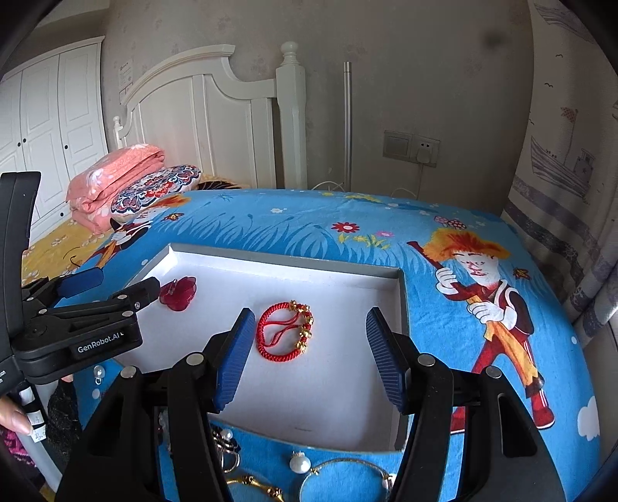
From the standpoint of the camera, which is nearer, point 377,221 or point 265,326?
point 265,326

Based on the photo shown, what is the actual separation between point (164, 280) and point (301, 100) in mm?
677

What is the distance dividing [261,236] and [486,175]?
68.8 cm

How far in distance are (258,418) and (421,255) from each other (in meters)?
0.270

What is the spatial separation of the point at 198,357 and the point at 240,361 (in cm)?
2.2

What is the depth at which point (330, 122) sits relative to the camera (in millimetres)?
693

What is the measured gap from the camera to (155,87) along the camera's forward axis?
2.644 ft

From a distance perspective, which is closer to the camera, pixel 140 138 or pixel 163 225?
pixel 163 225

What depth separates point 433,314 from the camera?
215mm

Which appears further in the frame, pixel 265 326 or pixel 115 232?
pixel 115 232

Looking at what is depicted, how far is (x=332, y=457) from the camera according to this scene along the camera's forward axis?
4.67 inches

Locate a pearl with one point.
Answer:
[300,462]

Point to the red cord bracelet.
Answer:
(285,331)

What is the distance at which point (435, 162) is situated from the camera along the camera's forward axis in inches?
24.51

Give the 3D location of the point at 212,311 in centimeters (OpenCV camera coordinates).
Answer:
(-10.1, 5.7, 22.6)

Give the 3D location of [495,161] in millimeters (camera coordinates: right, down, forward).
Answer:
(563, -286, 520)

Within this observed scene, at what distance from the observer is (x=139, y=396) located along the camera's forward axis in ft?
0.170

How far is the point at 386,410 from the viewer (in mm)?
143

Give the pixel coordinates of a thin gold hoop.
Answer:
(348, 479)

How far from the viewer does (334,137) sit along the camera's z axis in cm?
71.7
